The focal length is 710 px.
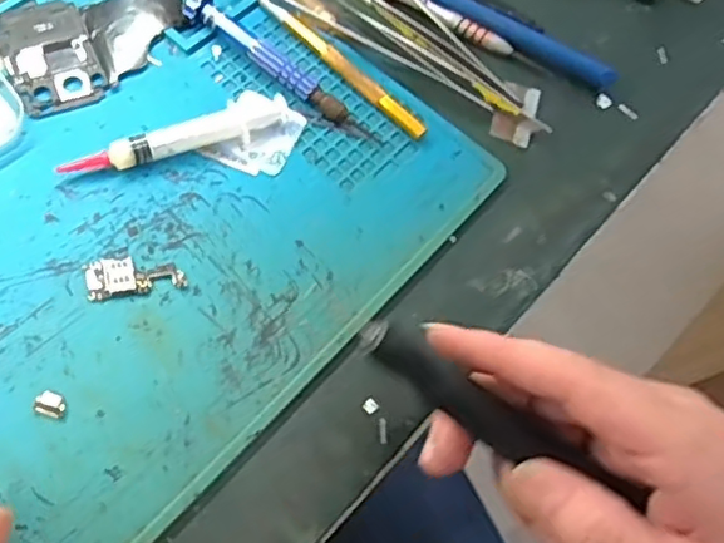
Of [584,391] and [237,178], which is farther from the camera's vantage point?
[237,178]

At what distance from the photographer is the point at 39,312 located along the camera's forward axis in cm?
28.3

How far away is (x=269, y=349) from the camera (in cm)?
30.8

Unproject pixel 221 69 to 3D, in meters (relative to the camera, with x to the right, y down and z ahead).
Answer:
(-0.073, -0.105, 0.361)

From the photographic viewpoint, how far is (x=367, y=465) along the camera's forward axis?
30.3 cm

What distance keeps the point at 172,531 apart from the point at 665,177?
158.2 centimetres

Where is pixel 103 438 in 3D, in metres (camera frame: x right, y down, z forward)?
(-0.103, 0.067, 0.273)

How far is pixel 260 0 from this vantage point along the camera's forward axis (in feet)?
1.234

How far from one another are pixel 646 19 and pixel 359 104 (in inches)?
7.22

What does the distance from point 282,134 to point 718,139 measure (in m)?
1.564

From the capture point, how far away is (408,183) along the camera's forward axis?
1.188ft

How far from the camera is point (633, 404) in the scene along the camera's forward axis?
25.1cm

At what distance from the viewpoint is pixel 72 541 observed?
0.255 metres

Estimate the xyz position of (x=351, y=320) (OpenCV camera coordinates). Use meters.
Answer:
(-0.007, 0.021, 0.324)

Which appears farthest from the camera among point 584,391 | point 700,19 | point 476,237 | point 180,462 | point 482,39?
point 700,19

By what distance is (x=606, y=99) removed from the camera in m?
0.417

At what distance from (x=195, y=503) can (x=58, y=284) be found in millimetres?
108

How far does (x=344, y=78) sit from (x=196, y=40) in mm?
80

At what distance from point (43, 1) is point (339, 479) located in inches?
10.87

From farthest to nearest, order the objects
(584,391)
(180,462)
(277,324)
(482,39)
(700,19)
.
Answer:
(700,19) → (482,39) → (277,324) → (180,462) → (584,391)

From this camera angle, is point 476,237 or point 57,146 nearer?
point 57,146

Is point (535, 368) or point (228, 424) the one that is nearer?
point (535, 368)

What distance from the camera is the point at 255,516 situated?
281 millimetres
